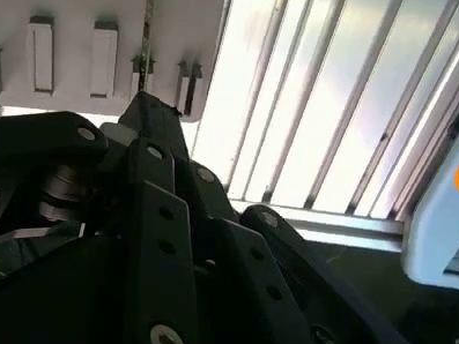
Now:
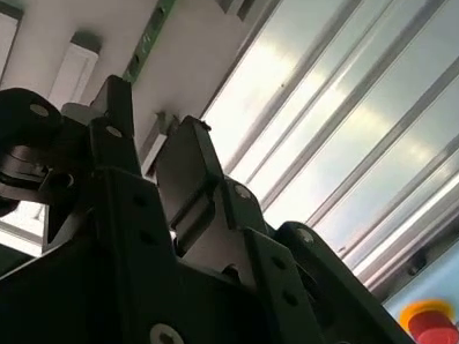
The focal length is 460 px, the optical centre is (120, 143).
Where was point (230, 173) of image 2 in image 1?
[258, 97]
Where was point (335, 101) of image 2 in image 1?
[323, 9]
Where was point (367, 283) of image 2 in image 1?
[420, 163]
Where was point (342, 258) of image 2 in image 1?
[387, 145]
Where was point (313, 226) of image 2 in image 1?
[348, 123]
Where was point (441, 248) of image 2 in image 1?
out of view
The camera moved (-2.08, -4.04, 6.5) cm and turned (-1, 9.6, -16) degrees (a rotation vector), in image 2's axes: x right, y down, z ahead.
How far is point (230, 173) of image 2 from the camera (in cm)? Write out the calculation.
Match in image 1: (258, 97)
Lens distortion: small
With the camera's turn undone = (258, 97) rotated by (1, -9.6, 16) degrees = (186, 119)
Shift in y = 119 - 173 = -54 px
Pixels from centre = 119 - 143 = -24 px
Depth = (focal length * move down - pixels from centre * move ahead) / shift = (460 * (-4.04) - (-24) * 6.5) / (-54) = (-1858.4 - (-156)) / (-54) = -1702.4 / (-54) = 31.5 cm
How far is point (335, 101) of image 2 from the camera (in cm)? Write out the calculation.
Match in image 1: (323, 9)
Lens distortion: small
With the camera's turn undone = (323, 9) rotated by (1, -9.6, 16) degrees = (266, 56)
Shift in x = 266 - 335 = -69 px
Pixels from centre = 266 - 120 = 146 px
Depth = (focal length * move right - pixels from centre * move ahead) / shift = (460 * (-2.08) - 146 * 6.5) / (-69) = (-956.8 - 949) / (-69) = -1905.8 / (-69) = 27.6 cm
